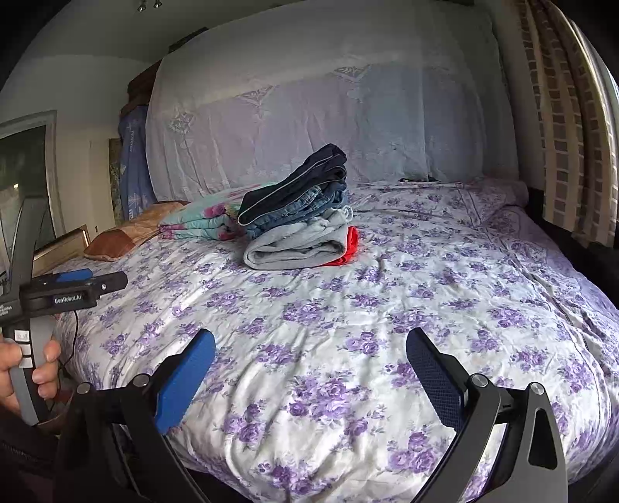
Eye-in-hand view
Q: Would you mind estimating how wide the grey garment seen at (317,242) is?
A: 9.5 centimetres
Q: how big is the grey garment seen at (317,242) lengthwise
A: 23.3 centimetres
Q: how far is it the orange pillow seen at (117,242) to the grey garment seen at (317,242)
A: 79.8 centimetres
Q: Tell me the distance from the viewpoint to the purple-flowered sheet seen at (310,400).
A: 21.3 centimetres
